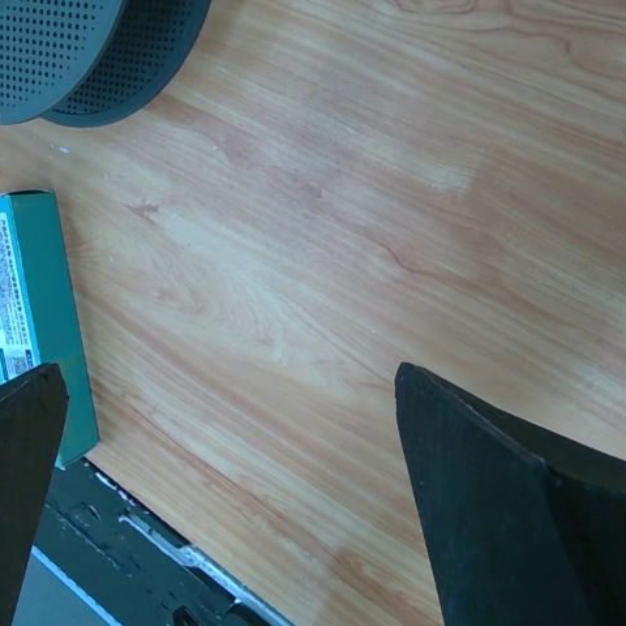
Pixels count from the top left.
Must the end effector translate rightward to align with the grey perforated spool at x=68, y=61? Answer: No
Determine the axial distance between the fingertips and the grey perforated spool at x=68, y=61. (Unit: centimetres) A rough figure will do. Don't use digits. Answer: Eighteen centimetres
